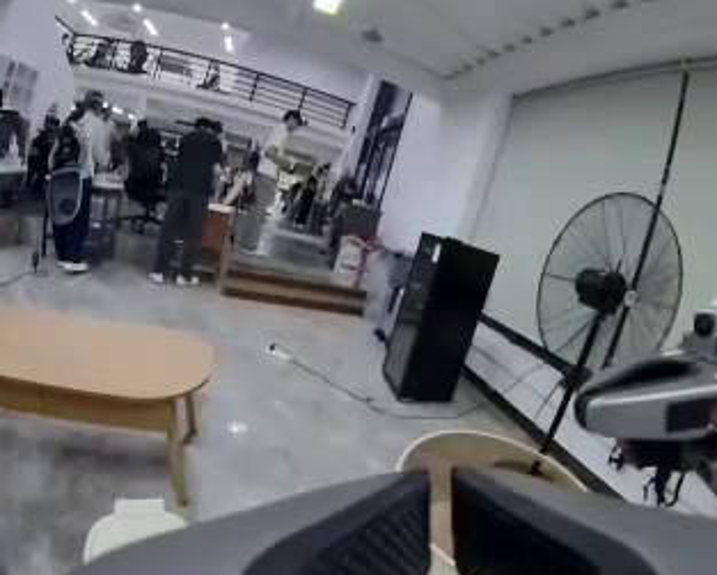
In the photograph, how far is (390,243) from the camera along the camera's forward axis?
4596 mm

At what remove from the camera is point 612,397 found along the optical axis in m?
0.159

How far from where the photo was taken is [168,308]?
2639mm

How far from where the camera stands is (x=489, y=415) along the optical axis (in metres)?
2.106

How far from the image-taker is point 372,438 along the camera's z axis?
1.658 meters

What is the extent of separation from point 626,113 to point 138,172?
4.650 m

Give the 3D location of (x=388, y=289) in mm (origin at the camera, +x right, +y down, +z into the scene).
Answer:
(264, 19, 3086)

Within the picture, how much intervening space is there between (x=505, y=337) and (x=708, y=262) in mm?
1627

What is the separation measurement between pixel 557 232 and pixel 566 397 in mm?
1414

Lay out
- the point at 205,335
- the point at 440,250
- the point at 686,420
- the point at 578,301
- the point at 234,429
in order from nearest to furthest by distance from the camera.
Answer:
1. the point at 686,420
2. the point at 578,301
3. the point at 234,429
4. the point at 440,250
5. the point at 205,335

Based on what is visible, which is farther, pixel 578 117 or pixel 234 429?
pixel 578 117

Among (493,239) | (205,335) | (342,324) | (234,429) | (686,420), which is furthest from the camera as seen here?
(342,324)

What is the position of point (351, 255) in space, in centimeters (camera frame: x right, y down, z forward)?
(-8.4, -37.7, 405.2)

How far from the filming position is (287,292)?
140.52 inches

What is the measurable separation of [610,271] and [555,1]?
82.01 inches

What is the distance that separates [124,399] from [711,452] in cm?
115.6

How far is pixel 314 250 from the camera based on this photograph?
185.77 inches

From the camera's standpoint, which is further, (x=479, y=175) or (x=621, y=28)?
(x=479, y=175)

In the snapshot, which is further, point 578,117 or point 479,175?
point 479,175

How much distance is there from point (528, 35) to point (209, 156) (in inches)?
116.37

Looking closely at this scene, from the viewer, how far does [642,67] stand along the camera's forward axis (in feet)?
5.221

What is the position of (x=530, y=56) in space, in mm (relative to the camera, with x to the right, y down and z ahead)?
(1350, -1989, 2355)

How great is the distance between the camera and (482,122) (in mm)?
3034
